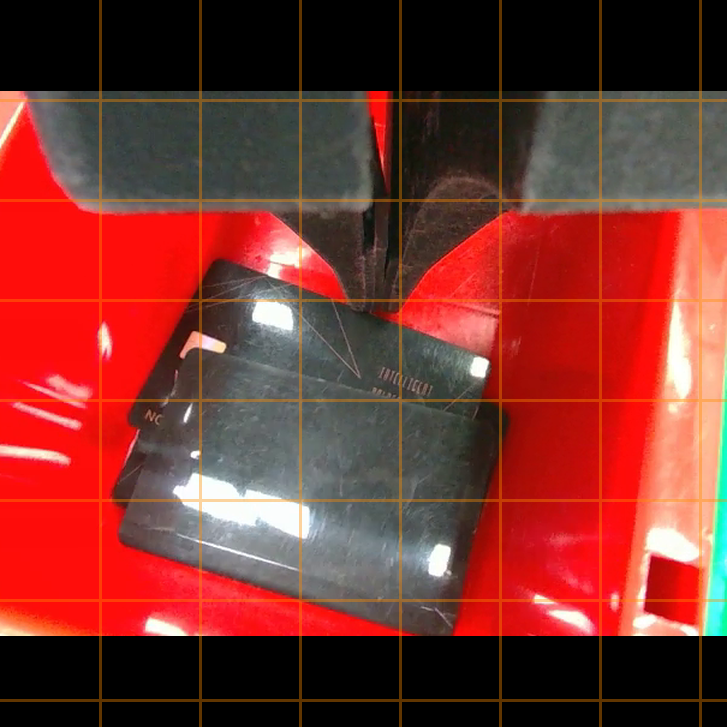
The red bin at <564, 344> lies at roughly 108 millimetres from the camera.
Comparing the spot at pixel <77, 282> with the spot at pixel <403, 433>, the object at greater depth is the spot at pixel <403, 433>.
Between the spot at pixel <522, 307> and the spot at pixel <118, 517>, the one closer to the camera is the spot at pixel <118, 517>.
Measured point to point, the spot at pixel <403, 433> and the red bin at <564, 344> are 44 millimetres apart.
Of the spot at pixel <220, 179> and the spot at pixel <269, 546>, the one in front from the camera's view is the spot at pixel <220, 179>.
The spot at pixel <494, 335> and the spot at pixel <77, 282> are 105 millimetres apart.
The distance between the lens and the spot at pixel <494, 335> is 148 millimetres.
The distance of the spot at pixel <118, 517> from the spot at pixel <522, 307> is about 119 millimetres.
